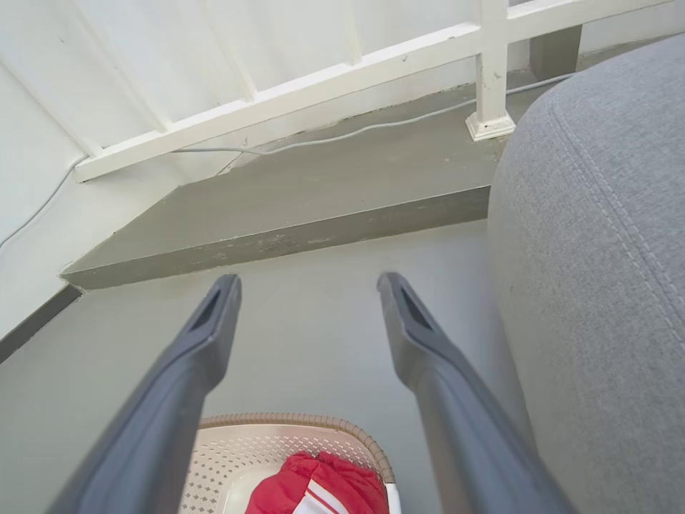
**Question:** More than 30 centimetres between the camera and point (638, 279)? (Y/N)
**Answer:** N

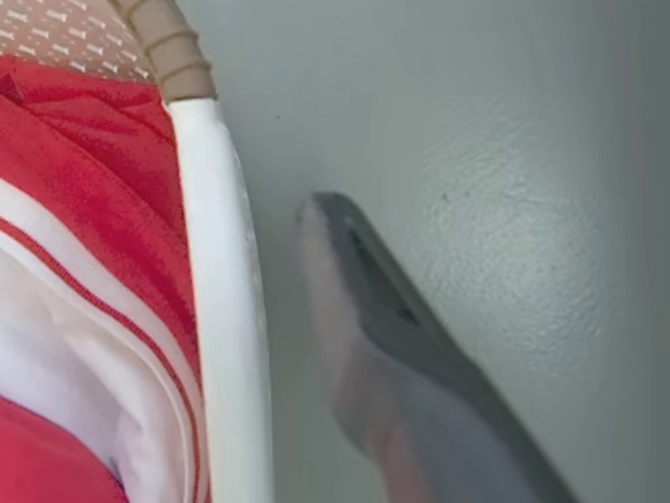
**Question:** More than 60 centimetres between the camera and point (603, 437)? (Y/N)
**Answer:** N

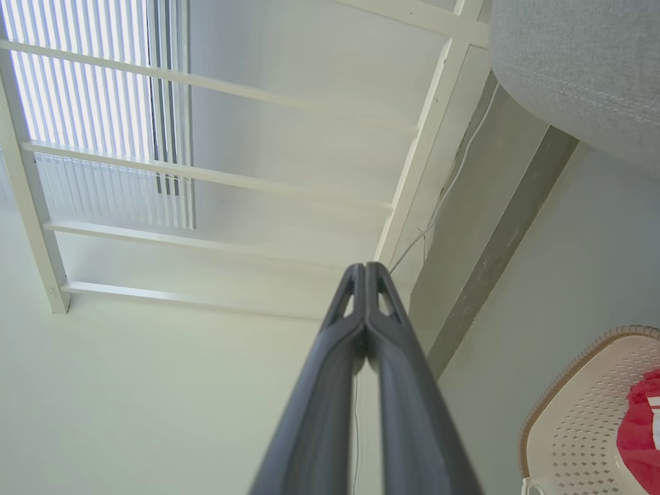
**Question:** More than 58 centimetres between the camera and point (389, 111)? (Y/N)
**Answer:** Y

